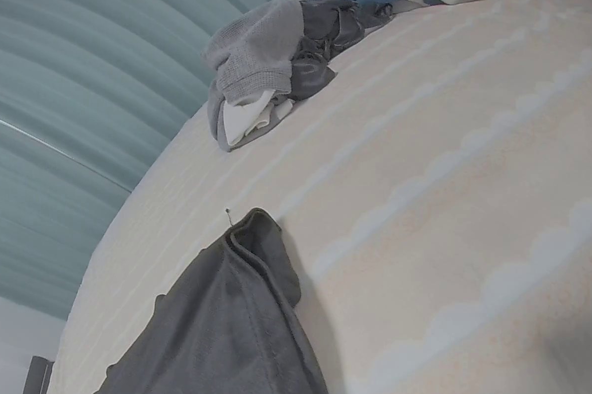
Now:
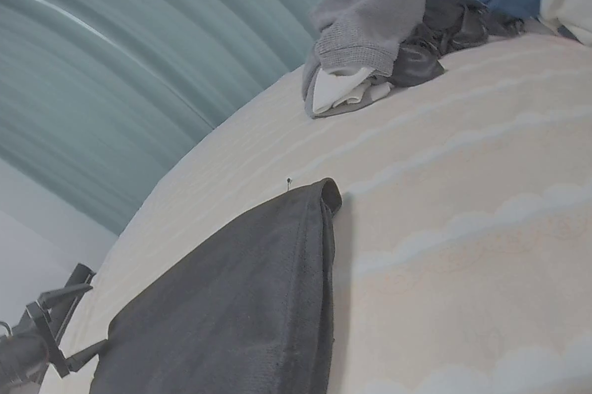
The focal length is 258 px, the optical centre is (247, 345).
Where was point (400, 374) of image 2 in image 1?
[405, 333]
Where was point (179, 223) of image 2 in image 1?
[128, 284]
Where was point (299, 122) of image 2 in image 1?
[217, 158]
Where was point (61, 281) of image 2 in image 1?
[20, 379]
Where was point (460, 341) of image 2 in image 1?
[442, 284]
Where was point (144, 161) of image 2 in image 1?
[73, 239]
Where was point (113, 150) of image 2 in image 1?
[40, 235]
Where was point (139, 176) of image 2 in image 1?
[71, 254]
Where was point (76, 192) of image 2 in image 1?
[14, 285]
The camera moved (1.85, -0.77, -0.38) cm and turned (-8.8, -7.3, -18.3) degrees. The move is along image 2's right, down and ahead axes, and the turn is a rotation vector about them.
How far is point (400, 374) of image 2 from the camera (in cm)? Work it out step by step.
Same point in image 1: (405, 333)
Lens distortion: too large to triangulate
Depth by eye: about 9.4 cm
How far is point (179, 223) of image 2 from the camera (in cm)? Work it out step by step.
Same point in image 1: (128, 284)
Lens distortion: too large to triangulate
Depth by eye: about 44.1 cm
